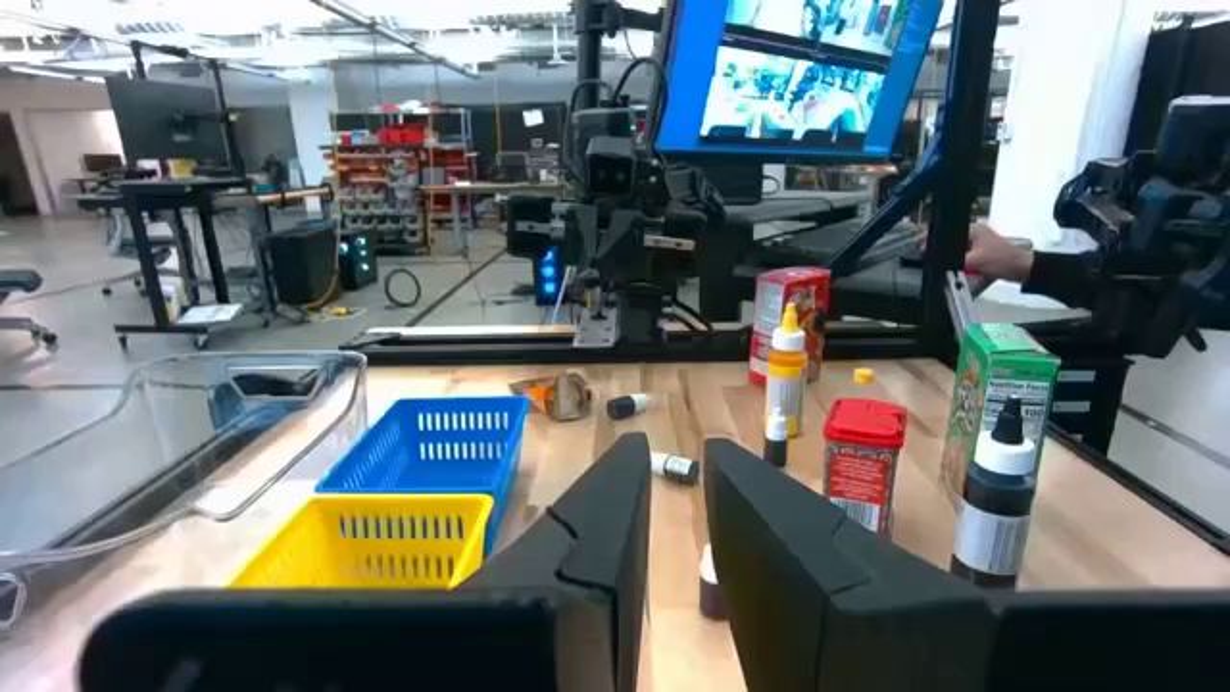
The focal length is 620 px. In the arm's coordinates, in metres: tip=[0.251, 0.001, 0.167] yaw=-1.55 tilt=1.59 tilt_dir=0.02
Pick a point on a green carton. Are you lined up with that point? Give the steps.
Green carton: at (1006, 364)
Going straight down, the gripper lands: below the picture
Gap right in the picture ≈ 0.243 m
Gap up in the picture ≈ 0.291 m
Picture right, in the arm's axes = (cos(yaw), sin(yaw)) = (cos(-1.55), sin(-1.55)) = (0.021, -1.000)
Picture up, in the arm's axes = (-sin(yaw), cos(yaw)) = (1.000, 0.021)
Move = gap right * picture right + gap up * picture up = 0.243 * (0.021, -1.000) + 0.291 * (1.000, 0.021) = (0.296, -0.237) m
Goal = tip + move = (0.251, 0.001) + (0.296, -0.237) = (0.547, -0.236) m
Length of the move = sqrt(0.296^2 + (-0.237)^2) = 0.379 m
Lined up (within 0.02 m)? 0.379 >= 0.02, so no
